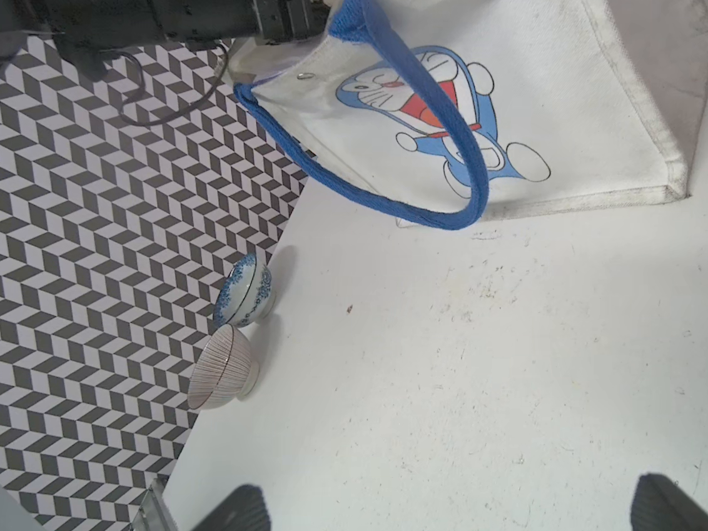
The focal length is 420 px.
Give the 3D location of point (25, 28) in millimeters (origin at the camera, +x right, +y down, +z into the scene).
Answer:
(-179, -123, 267)

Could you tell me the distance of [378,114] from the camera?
32.6 cm

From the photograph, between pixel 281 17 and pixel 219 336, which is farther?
pixel 219 336

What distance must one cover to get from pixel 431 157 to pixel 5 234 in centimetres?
58.0

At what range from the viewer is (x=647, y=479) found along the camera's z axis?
0.08 metres

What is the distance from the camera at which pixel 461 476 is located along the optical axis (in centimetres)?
29.2

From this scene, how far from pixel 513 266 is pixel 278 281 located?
0.43 meters

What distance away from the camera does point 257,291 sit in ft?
2.07

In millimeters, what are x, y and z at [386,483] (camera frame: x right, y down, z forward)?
(29, 167, 342)

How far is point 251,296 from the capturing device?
0.63 meters

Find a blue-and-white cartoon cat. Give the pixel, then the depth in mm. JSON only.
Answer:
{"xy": [377, 89], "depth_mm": 293}

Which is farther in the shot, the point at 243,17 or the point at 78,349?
the point at 78,349

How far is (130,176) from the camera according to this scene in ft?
2.28

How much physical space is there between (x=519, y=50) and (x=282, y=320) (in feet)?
1.55

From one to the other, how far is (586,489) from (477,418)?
3.50 inches

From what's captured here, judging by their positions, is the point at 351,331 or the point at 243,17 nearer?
the point at 243,17

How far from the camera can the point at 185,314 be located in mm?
739

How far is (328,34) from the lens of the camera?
219 millimetres
